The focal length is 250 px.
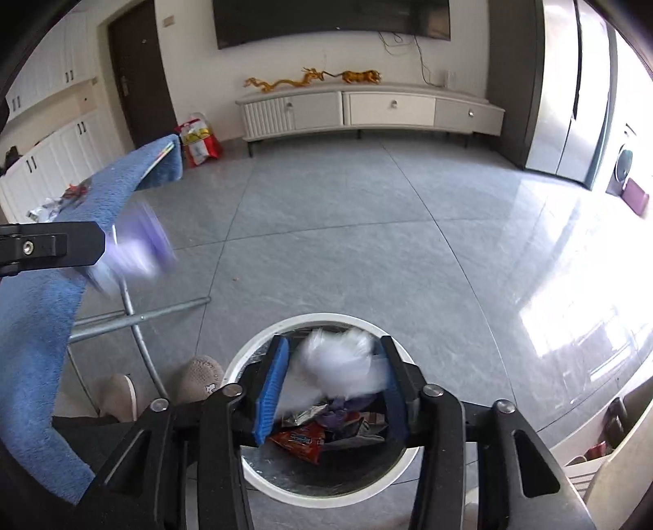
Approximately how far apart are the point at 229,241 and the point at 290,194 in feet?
1.17

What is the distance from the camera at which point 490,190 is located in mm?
1036

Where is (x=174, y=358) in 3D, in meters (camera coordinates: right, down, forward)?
(-0.422, 0.218, 0.556)

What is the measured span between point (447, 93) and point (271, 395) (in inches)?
69.72

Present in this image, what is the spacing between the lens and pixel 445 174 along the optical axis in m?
1.13

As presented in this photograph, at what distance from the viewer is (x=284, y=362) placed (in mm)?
106

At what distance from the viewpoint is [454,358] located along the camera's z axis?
20.64 inches

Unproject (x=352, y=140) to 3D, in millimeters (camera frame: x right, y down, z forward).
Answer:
(137, -903, 1481)

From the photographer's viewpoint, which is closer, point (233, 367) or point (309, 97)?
point (233, 367)

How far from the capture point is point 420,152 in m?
1.34

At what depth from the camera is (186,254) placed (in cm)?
84.0

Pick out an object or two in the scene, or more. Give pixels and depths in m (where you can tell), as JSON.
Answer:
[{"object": "purple wrapper", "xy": [135, 253]}, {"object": "bin", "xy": [249, 469], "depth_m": 0.202}, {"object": "clear white plastic wad", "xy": [341, 365]}, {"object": "white TV cabinet", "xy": [367, 110], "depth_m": 1.257}]

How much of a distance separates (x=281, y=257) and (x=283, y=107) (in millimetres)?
1033

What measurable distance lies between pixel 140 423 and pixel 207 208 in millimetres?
1181

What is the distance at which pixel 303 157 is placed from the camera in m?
1.33

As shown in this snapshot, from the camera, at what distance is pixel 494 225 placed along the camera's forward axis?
0.85m

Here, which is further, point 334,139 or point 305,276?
point 334,139

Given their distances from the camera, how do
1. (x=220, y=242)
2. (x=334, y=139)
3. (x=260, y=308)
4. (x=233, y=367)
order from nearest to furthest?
1. (x=233, y=367)
2. (x=260, y=308)
3. (x=220, y=242)
4. (x=334, y=139)
